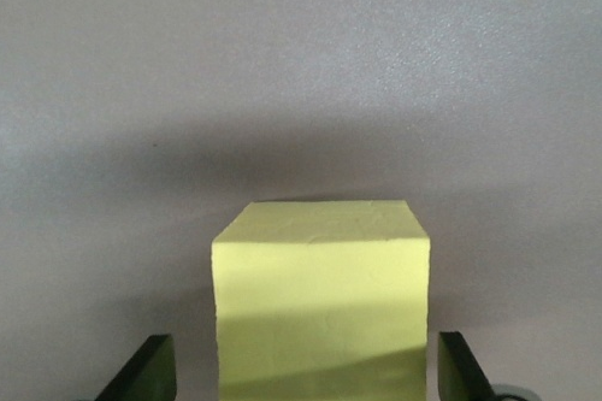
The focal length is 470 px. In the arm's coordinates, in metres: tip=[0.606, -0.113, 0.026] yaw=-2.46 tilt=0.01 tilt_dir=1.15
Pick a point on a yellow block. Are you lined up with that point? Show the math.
Yellow block: pixel (323, 282)
Where the gripper would land: (306, 340)
Offset right in the image ≈ 0.007 m
Offset up in the image ≈ 0.031 m
Image right, in the arm's axes = (cos(yaw), sin(yaw)) = (cos(-2.46), sin(-2.46)) = (-0.777, -0.630)
Image up, in the arm's axes = (-sin(yaw), cos(yaw)) = (0.630, -0.777)
Move = offset right × image right + offset up × image up = 0.007 × (-0.777, -0.630) + 0.031 × (0.630, -0.777) = (0.014, -0.028) m
Target = tip + move = (0.606, -0.113) + (0.014, -0.028) = (0.620, -0.141) m
Length of the move = √(0.014² + (-0.028)²) = 0.031 m
Lined up (within 0.02 m)? 0.031 ≥ 0.02, so no
